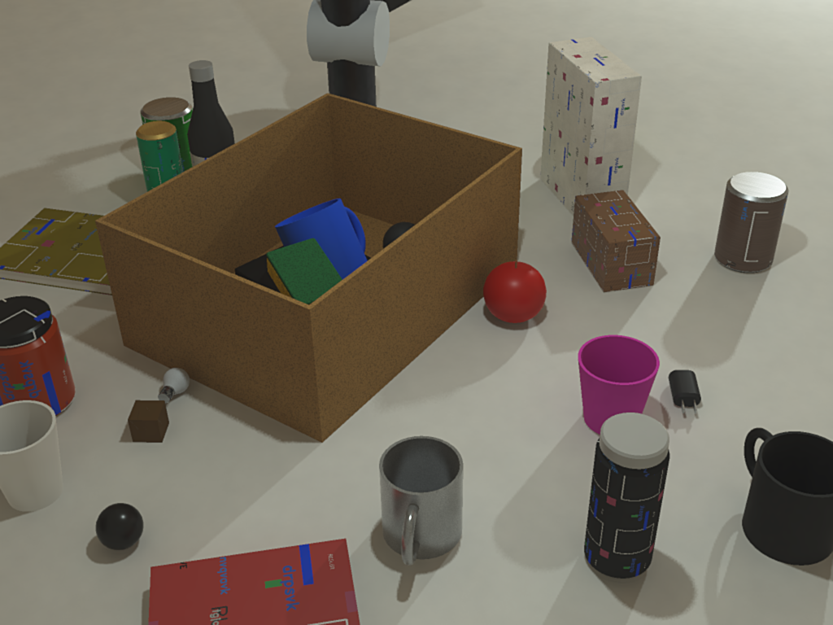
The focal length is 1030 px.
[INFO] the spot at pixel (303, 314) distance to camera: 38 inches
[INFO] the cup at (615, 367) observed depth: 43 inches
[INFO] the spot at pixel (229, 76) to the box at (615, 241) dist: 36 inches
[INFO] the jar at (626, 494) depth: 33 inches
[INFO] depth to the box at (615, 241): 49 inches
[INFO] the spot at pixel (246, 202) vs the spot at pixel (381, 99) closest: the spot at pixel (246, 202)
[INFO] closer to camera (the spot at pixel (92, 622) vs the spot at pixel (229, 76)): the spot at pixel (92, 622)
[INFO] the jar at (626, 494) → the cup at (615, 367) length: 10 inches
